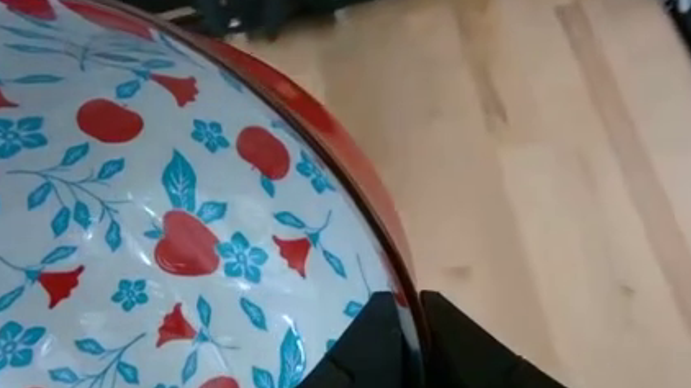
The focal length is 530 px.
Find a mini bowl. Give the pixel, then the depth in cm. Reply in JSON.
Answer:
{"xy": [144, 218], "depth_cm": 15.3}

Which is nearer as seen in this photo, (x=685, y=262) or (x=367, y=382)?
(x=367, y=382)

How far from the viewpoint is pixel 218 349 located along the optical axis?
15.0cm

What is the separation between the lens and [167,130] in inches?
5.42

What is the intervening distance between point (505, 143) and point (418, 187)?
0.301 feet

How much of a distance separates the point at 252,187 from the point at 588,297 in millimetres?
363

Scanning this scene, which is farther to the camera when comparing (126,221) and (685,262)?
(685,262)

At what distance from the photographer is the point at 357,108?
540 mm

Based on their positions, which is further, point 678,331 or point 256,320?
point 678,331

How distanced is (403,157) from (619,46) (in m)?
0.246

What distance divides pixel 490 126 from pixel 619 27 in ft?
0.587

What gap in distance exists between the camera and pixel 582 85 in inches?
20.05

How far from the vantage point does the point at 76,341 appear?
153 mm

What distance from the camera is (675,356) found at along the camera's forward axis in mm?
388

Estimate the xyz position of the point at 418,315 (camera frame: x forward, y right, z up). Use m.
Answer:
(0.089, 0.012, -0.021)

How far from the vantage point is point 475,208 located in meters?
0.466

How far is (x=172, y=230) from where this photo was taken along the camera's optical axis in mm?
152

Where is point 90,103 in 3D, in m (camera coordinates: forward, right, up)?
(0.136, -0.064, 0.023)
